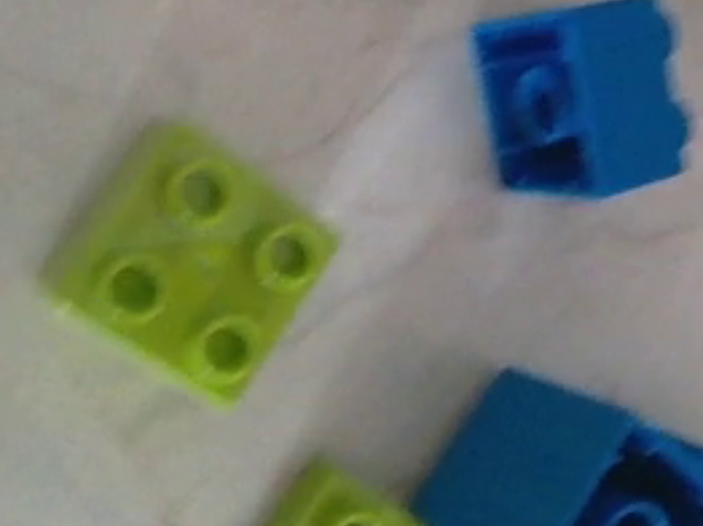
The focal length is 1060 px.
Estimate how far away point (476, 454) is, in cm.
18.5
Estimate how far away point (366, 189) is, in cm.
18.6
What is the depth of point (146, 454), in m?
0.169
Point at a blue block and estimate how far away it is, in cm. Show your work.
Pixel: (588, 122)
Edge pixels: (568, 10), (601, 197)
Span in the image = sqrt((601 - 568)^2 + (197 - 10)^2) = 190 px
Physical span: about 3.1 cm
Distance = focal length * physical span / span in the image = 1060 * 3.1 / 190 = 17.3 cm
